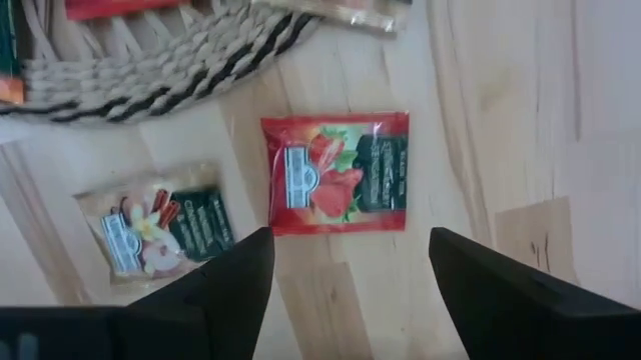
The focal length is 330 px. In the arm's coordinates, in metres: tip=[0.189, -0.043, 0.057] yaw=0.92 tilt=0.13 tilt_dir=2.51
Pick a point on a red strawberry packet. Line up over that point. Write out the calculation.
Red strawberry packet: at (337, 154)
Going straight down, the gripper lands at: (343, 192)
Offset right in the image ≈ -0.003 m
Offset up in the image ≈ 0.019 m
Image right, in the arm's axes = (cos(yaw), sin(yaw)) = (cos(0.92), sin(0.92)) = (0.606, 0.796)
Image up, in the arm's axes = (-sin(yaw), cos(yaw)) = (-0.796, 0.606)
Move = offset right × image right + offset up × image up = -0.003 × (0.606, 0.796) + 0.019 × (-0.796, 0.606) = (-0.017, 0.009) m
Goal = tip + move = (0.189, -0.043) + (-0.017, 0.009) = (0.172, -0.034) m
Distance to move = √((-0.017)² + 0.009²) = 0.019 m
Lined up before moving (within 0.02 m)? 0.019 < 0.02, so yes
